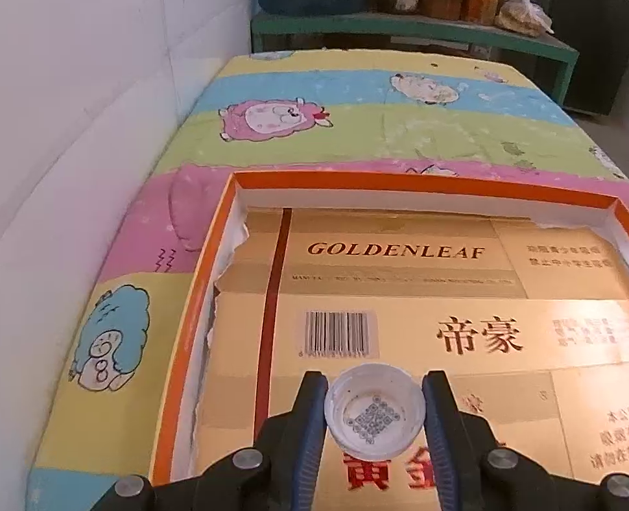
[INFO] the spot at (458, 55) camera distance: 1.359 meters
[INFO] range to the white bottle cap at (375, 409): 0.111 meters
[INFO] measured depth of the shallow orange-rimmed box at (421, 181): 0.263 meters
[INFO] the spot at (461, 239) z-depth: 0.258 meters
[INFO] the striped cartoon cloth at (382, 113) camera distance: 0.410 meters
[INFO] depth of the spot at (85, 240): 0.250 meters
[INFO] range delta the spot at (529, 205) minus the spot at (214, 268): 0.039 meters
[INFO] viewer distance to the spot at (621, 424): 0.153 meters
